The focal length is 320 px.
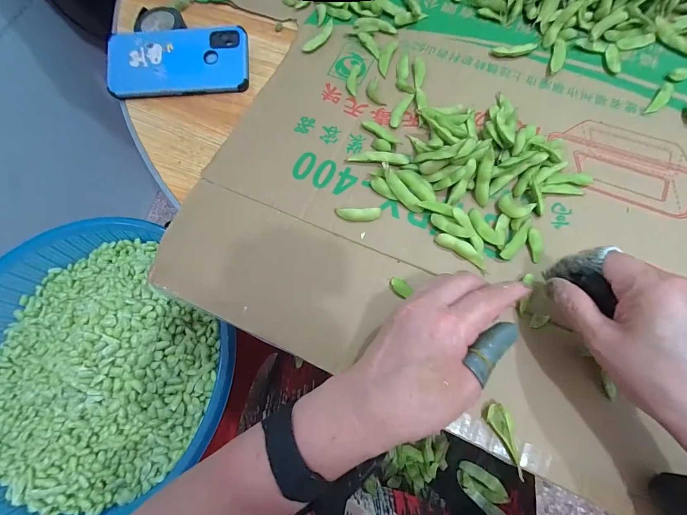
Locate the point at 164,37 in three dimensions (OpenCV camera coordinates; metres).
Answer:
(-0.210, -0.257, 0.373)

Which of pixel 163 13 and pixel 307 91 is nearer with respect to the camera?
pixel 307 91

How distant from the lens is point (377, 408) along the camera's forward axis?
0.200 metres

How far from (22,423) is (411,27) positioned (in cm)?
70.1

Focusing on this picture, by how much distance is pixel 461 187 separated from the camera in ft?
1.002

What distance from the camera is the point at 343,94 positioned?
360mm

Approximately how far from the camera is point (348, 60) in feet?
1.231

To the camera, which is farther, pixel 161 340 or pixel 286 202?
pixel 161 340

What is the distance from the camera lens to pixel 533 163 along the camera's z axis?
30.3 cm

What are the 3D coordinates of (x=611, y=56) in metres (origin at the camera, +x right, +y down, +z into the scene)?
(0.299, -0.224, 0.354)

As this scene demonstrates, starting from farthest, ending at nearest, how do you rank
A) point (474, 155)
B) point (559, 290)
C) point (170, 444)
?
point (170, 444) > point (474, 155) > point (559, 290)

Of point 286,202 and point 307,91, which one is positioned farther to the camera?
point 307,91

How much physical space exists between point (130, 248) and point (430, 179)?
1.519 feet

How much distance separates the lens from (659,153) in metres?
0.318

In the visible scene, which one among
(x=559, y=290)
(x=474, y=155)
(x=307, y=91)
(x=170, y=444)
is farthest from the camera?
(x=170, y=444)

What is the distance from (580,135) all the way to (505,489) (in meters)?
0.417

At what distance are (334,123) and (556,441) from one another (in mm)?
352

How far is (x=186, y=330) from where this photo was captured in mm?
409

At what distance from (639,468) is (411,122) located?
354mm

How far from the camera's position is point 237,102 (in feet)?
1.227

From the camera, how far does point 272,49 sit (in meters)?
0.395

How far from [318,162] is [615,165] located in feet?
0.970

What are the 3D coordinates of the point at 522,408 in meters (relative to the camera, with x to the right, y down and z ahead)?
(0.142, 0.120, 0.253)
